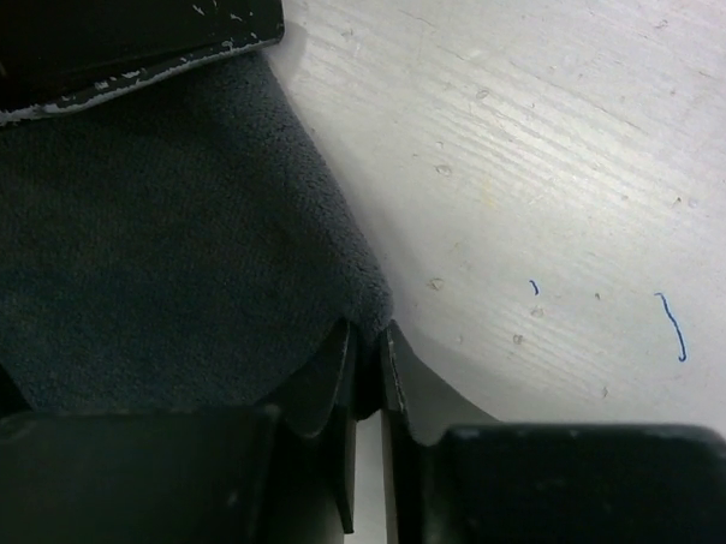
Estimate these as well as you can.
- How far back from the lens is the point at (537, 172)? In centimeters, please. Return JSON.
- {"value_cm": 14.2}
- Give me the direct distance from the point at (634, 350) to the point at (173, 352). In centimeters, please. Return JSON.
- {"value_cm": 15.1}
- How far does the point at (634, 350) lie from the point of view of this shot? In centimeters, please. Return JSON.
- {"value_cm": 14.7}
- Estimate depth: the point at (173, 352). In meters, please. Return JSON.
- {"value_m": 0.161}
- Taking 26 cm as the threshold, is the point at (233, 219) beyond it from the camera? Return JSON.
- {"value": false}
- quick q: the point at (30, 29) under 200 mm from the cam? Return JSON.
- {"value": true}
